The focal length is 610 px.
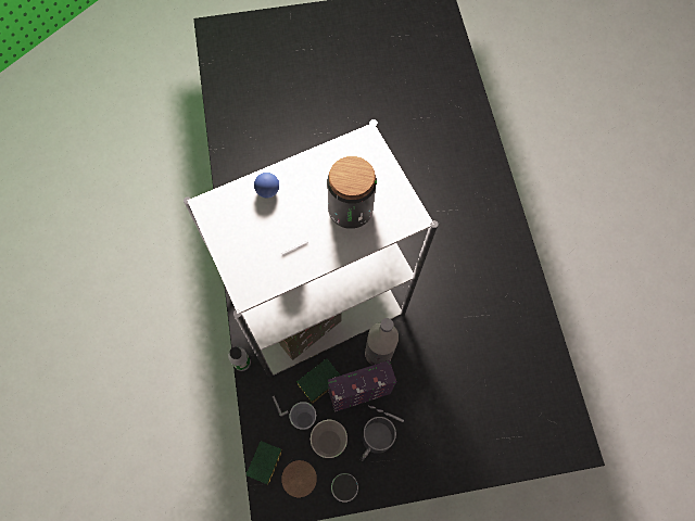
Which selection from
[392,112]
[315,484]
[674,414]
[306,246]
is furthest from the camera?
[674,414]

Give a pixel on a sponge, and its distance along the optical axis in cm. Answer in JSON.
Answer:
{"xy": [317, 380], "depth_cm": 162.3}

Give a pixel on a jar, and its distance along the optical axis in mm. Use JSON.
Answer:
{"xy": [351, 191], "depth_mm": 1047}

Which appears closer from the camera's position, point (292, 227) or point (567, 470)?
point (292, 227)

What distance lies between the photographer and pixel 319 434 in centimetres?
159.3

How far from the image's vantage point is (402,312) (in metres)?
1.70

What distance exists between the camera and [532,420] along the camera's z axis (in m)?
1.63

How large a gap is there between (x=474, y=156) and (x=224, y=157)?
2.574 feet

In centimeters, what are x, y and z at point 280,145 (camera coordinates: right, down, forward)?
(-21.1, -36.3, 193.0)

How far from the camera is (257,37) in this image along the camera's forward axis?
208.5 centimetres

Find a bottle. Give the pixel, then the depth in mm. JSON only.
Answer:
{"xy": [239, 358], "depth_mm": 1576}

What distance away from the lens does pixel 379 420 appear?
5.179ft

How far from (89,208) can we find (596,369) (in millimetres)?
2266

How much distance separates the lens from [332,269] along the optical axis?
1.13 metres

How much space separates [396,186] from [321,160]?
0.16 metres

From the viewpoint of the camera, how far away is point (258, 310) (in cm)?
141.2

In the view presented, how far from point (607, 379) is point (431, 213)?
117.4 cm

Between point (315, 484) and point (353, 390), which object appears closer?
point (353, 390)

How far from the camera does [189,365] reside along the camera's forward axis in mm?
2455

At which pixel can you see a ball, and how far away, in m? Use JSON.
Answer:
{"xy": [266, 185], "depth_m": 1.144}

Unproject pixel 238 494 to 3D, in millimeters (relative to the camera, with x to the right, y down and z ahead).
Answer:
(-409, 877, 2282)
